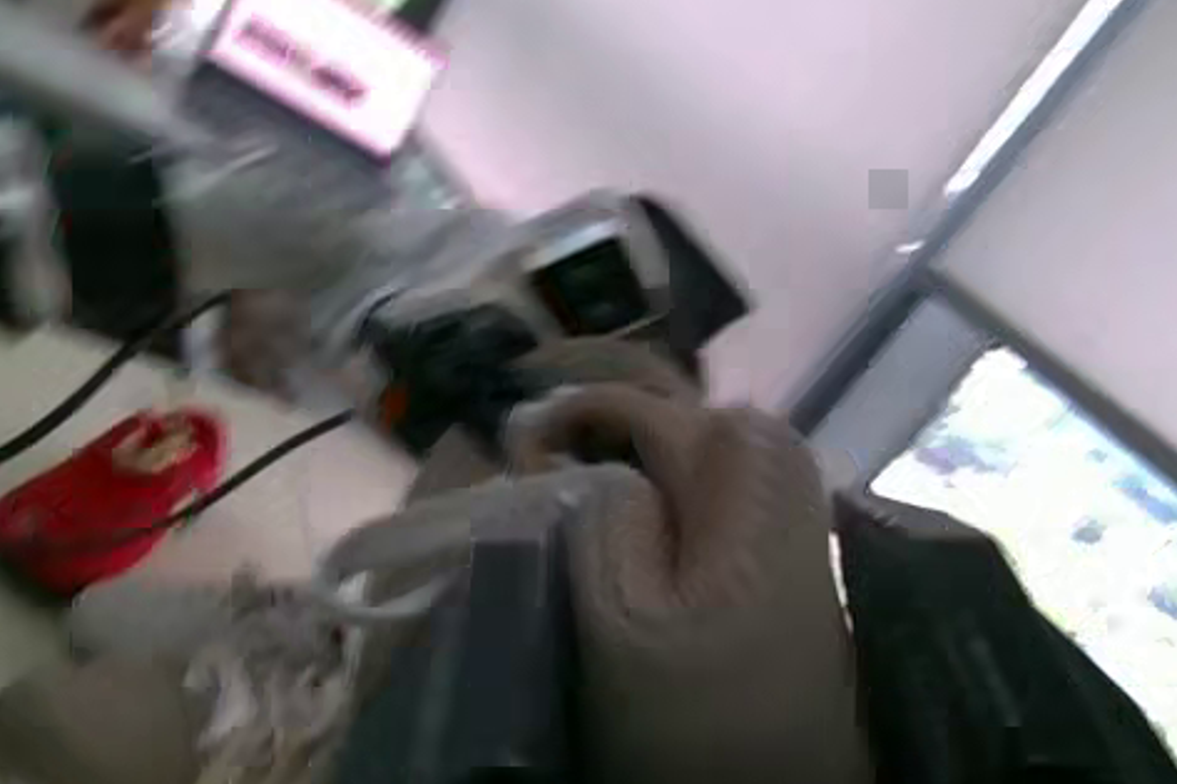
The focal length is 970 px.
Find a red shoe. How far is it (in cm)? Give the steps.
Pixel: (51, 526)
Edge pixels: (10, 568), (222, 433)
Size in the image = √((222 - 10)² + (568 - 433)²) = 251 px
Actual size ≈ 13.6 cm
Distance from the camera = focal length · actual size / size in the image = 970 · 13.6 / 251 = 52.6 cm
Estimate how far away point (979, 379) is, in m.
1.129
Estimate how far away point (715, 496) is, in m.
0.088
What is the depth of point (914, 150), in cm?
113.8
